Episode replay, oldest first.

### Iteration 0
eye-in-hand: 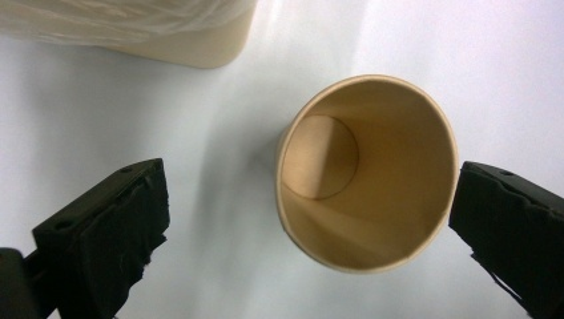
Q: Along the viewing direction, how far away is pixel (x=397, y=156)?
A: around 15 cm
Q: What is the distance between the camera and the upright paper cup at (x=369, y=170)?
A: around 17 cm

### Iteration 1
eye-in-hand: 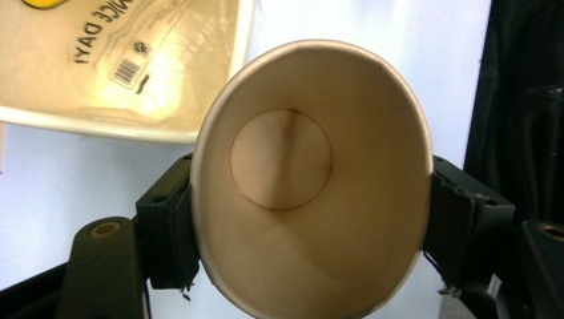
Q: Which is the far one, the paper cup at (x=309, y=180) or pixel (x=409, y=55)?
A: pixel (x=409, y=55)
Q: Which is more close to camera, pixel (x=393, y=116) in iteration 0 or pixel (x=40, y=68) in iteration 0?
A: pixel (x=393, y=116) in iteration 0

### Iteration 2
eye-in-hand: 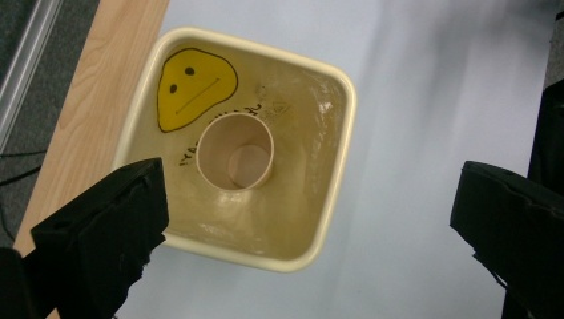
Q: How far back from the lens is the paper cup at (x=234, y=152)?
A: around 34 cm
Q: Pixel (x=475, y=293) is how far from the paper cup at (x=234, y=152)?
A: around 34 cm
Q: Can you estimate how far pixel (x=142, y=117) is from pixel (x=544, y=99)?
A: around 50 cm
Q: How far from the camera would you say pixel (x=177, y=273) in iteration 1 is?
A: around 7 cm
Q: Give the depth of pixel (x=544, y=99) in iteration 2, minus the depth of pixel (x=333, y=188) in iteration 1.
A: 26 cm
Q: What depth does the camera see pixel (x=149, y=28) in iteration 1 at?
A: around 28 cm
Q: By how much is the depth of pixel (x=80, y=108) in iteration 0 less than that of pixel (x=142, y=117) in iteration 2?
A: 5 cm
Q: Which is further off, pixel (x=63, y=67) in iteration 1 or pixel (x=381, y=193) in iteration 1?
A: pixel (x=63, y=67) in iteration 1
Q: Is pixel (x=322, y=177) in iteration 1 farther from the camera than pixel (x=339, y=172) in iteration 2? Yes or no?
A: no
